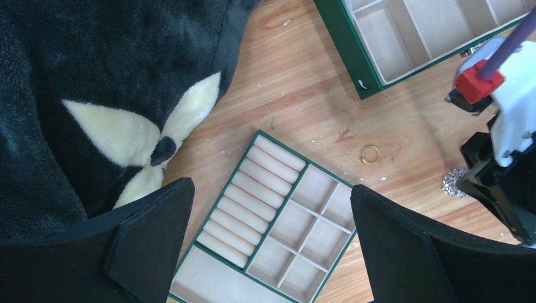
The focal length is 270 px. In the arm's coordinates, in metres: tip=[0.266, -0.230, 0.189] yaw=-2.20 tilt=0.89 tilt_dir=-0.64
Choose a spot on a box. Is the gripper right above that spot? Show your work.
Box: pixel (274, 237)
Where the gripper would land: (270, 173)
Offset right in the picture ≈ 0.006 m
Offset up in the picture ≈ -0.074 m
Picture right, in the arm's axes = (cos(yaw), sin(yaw)) = (cos(-2.20), sin(-2.20)) = (-0.589, -0.808)
Picture up, in the arm's axes = (-sin(yaw), cos(yaw)) = (0.808, -0.589)
Move = offset right × picture right + offset up × picture up = 0.006 × (-0.589, -0.808) + (-0.074) × (0.808, -0.589) = (-0.063, 0.039) m
Target = tip + move = (0.266, -0.230) + (-0.063, 0.039) = (0.203, -0.191) m
Length of the move = √((-0.063)² + 0.039²) = 0.074 m
Lined up (within 0.02 m)? 0.074 ≥ 0.02, so no
